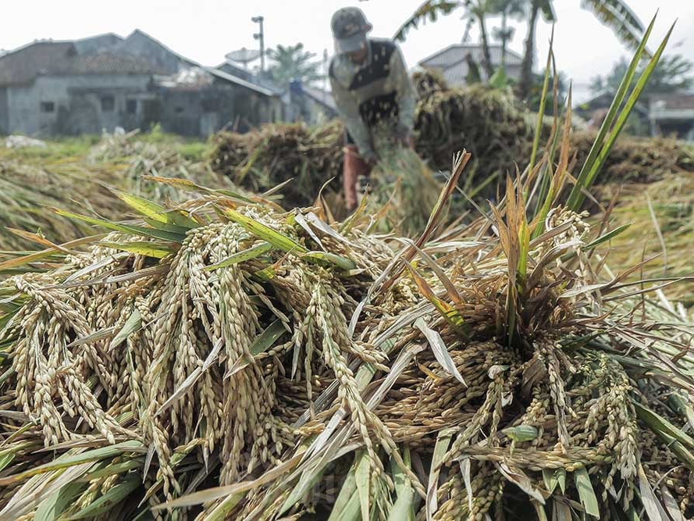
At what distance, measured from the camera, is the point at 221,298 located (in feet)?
3.21

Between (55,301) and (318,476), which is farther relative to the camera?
(55,301)

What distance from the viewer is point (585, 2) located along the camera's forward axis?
35.7 feet

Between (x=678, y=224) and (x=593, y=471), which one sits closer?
(x=593, y=471)

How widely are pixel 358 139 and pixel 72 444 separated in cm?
420

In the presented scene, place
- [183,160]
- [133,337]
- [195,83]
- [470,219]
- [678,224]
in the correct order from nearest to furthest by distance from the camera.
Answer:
[133,337], [678,224], [470,219], [183,160], [195,83]

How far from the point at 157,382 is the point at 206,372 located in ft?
0.29

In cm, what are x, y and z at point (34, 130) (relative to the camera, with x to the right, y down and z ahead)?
(-1483, -619, 2701)

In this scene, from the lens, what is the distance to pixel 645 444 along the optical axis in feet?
3.19

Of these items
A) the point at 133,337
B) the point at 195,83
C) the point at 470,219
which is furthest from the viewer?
the point at 195,83

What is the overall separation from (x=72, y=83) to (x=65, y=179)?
27038 millimetres

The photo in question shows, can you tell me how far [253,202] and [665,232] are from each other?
122 inches

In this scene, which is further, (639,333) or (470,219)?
(470,219)

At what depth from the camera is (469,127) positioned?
6113 millimetres

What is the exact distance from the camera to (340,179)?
5797 millimetres

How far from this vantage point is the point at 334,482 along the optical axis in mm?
910

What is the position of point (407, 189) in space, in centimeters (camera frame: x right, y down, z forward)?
(47, -55, 448)

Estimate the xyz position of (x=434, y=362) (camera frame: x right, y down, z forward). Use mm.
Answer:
(159, 186, 1043)

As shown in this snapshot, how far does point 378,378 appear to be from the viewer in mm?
1038

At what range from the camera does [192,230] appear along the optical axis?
114cm

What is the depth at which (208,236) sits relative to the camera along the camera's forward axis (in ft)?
3.68

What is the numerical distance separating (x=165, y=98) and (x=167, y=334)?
27.5 meters

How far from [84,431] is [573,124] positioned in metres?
7.78
